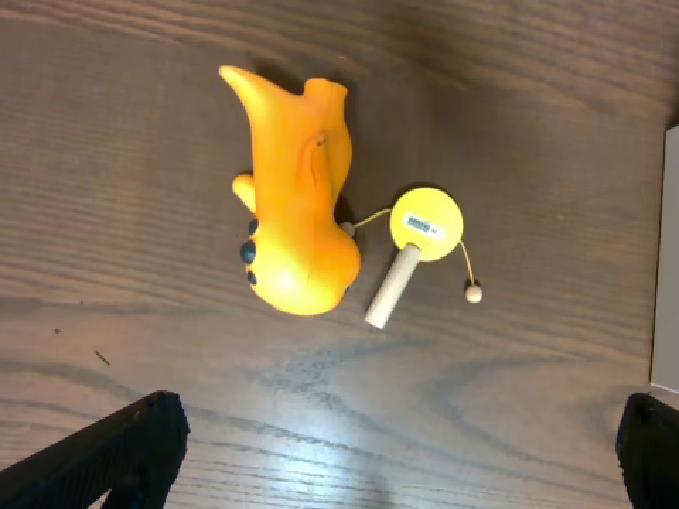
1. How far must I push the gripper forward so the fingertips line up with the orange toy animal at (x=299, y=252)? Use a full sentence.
The axial distance from the jaws to the orange toy animal at (x=299, y=252) is 6.2 in.
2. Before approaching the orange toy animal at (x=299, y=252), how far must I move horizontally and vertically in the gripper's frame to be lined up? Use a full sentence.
It's 2.1 in left and 1.5 in down in the gripper's frame.
